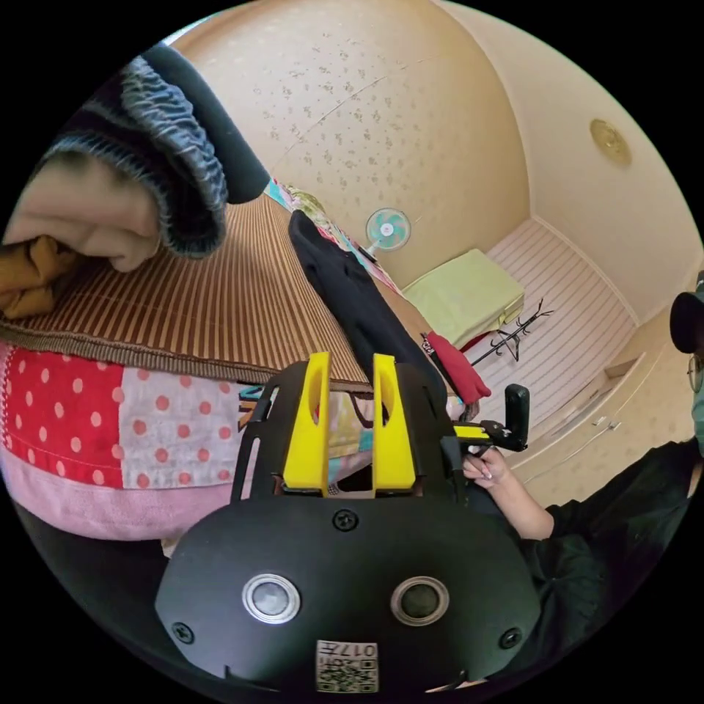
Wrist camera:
What depth would a depth sensor at the camera report for the spot at pixel (476,323)? [metres] No need to be exact.
2.1
what is distance of the spot at pixel (506,379) to the camera
[metres] No need to be exact.
2.3
Depth reading at the spot at pixel (281,242)? [metres] No need to be exact.
0.4
Camera distance of the spot at pixel (352,174)? [metres] No need to be exact.
1.3
Distance between the spot at pixel (518,252) and the spot at pixel (476,323) please
[metres] No need to be exact.
1.6
what is distance of the spot at pixel (477,364) to the camera
[metres] No need to be exact.
2.5
Where along the depth axis is the spot at pixel (518,252), counting from the camera? [metres] No need to be exact.
2.3
Could you estimate how far the spot at pixel (467,319) is from the camera? [metres] No need to be exact.
2.2
